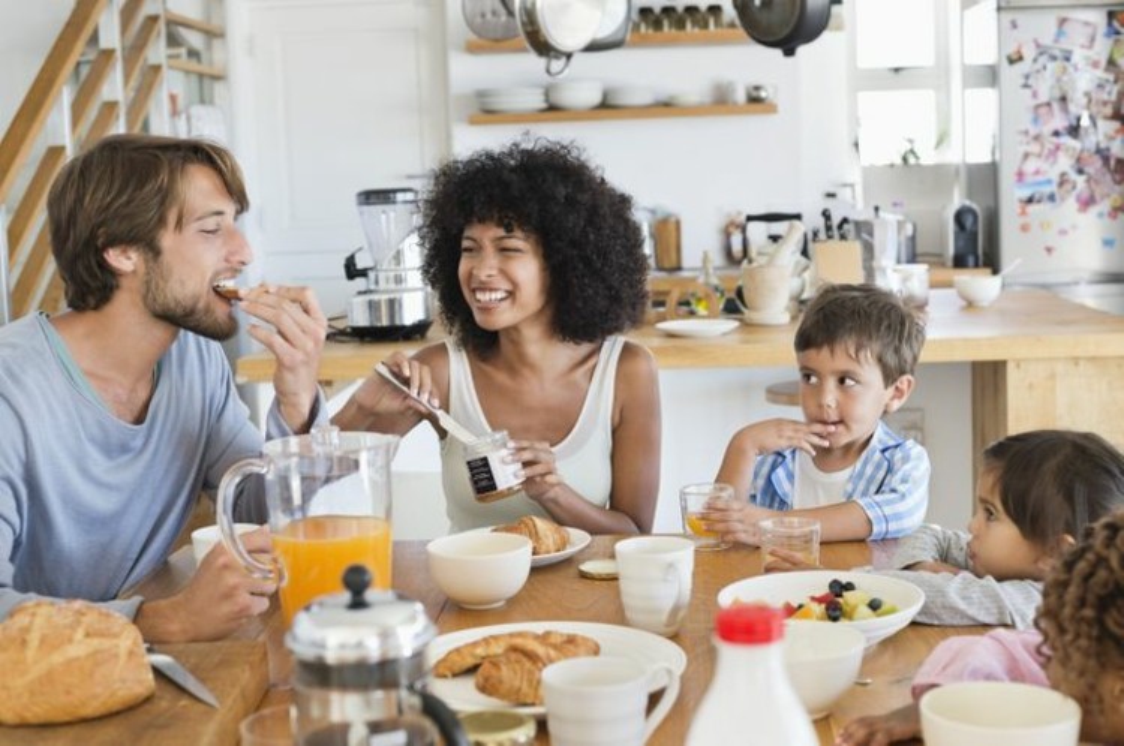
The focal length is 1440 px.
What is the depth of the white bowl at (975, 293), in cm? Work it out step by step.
Endpoints: (953, 287), (1002, 287)
Physical size ~ 14.1 cm
Size in the image = 1002 - 953 = 49 px
Distance from the camera = focal length * physical size / size in the image = 1440 * 14.1 / 49 = 414.4 cm
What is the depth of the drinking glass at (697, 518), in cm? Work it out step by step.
Endpoints: (706, 483), (706, 549)
Physical size ~ 8.9 cm
Size in the image = 549 - 483 = 66 px
Distance from the camera = focal length * physical size / size in the image = 1440 * 8.9 / 66 = 194.2 cm
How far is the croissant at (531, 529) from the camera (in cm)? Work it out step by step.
Endpoints: (500, 525), (560, 552)
Physical size ~ 8.6 cm
Size in the image = sqrt((560 - 500)**2 + (552 - 525)**2) = 66 px
Distance from the camera = focal length * physical size / size in the image = 1440 * 8.6 / 66 = 187.6 cm
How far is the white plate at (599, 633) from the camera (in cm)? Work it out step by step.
Endpoints: (429, 664), (687, 664)
Physical size ~ 26.4 cm
Size in the image = 687 - 429 = 258 px
Distance from the camera = focal length * physical size / size in the image = 1440 * 26.4 / 258 = 147.3 cm
